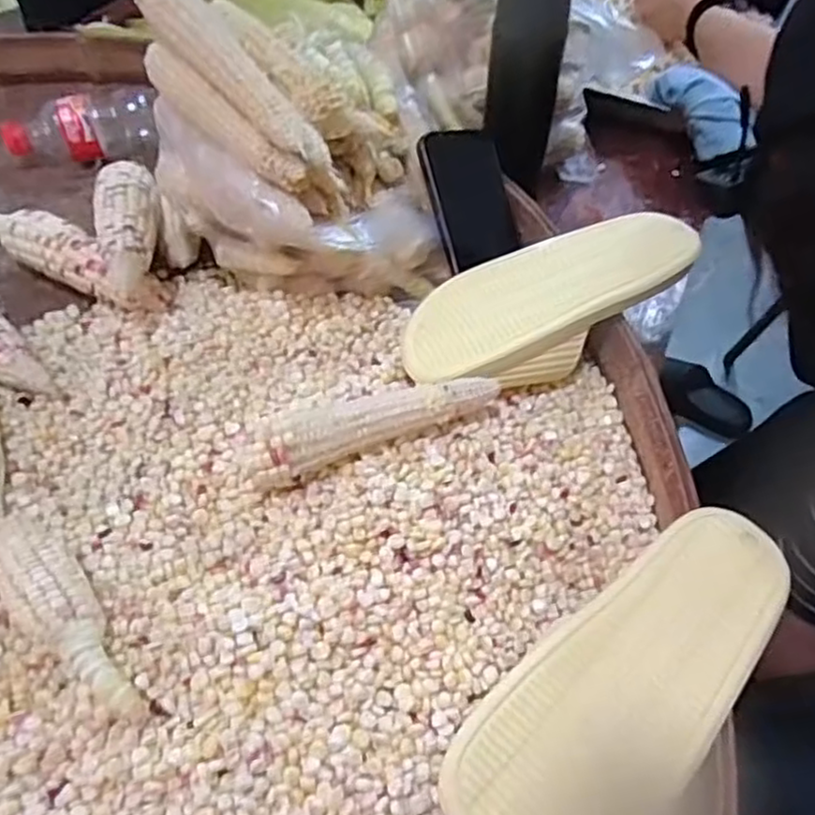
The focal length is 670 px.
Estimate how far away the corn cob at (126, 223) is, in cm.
58.7
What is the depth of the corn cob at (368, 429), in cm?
46.8
